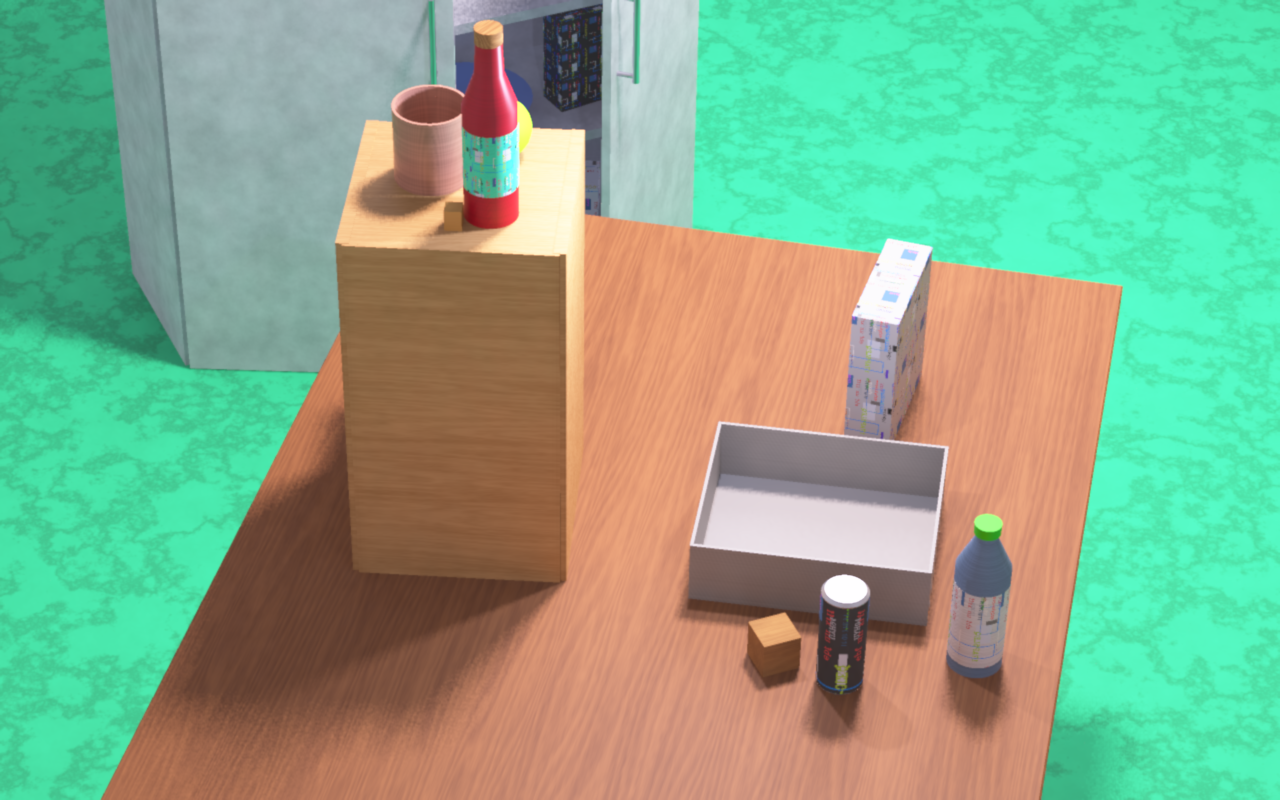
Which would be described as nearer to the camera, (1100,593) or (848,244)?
(1100,593)

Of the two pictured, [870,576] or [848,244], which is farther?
[848,244]

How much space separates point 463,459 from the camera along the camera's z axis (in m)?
3.415

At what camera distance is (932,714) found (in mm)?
3346

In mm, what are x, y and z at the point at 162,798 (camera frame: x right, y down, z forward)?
(-504, 421, 3226)

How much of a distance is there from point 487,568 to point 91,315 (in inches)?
70.71

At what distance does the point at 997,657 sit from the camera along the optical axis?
11.116 ft

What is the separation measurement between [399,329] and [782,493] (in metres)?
0.577

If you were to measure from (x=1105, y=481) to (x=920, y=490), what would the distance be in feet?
3.990

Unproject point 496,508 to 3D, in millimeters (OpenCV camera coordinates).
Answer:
(-162, 123, 3454)

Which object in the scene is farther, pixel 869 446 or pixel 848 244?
pixel 848 244

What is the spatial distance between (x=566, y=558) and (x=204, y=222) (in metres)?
1.523

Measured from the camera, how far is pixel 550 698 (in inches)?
132.21

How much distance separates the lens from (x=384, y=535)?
11.446 feet

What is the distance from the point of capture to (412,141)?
3292mm

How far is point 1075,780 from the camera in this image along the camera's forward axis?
13.960ft

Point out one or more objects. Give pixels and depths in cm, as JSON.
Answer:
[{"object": "bottle", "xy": [490, 136], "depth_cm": 321.0}, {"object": "block", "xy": [453, 216], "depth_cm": 326.5}]

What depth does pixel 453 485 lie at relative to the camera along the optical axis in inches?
135.37
